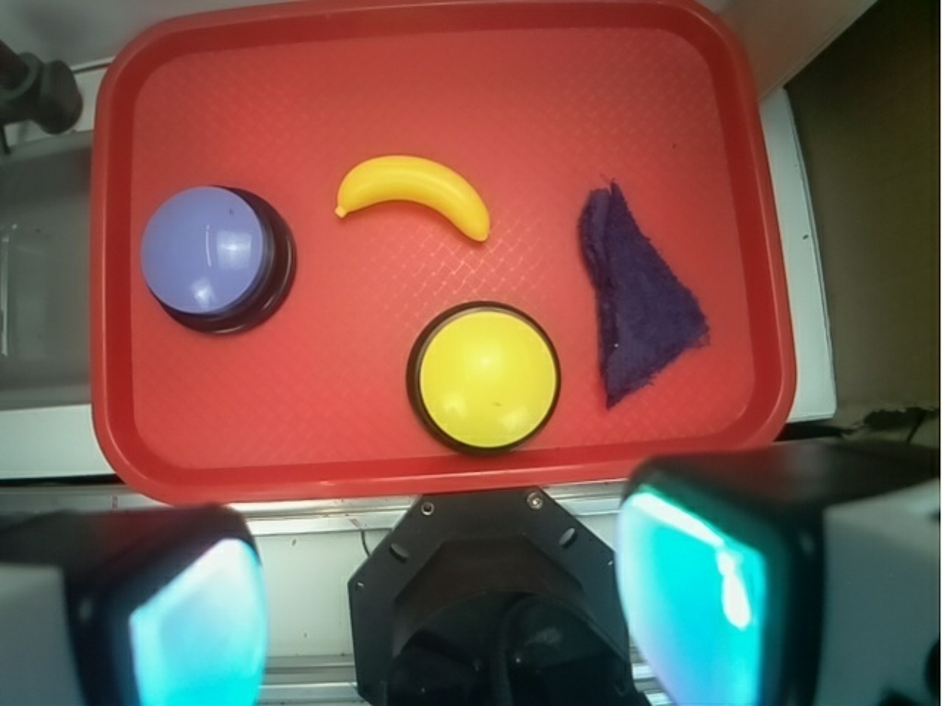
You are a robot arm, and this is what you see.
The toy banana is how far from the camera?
The camera is 27.2 cm from the toy banana.
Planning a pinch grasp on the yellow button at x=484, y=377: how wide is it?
Best guess: 8.0 cm.
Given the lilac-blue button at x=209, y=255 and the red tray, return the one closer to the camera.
Closer: the lilac-blue button
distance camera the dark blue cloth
I'd say 27.5 cm.
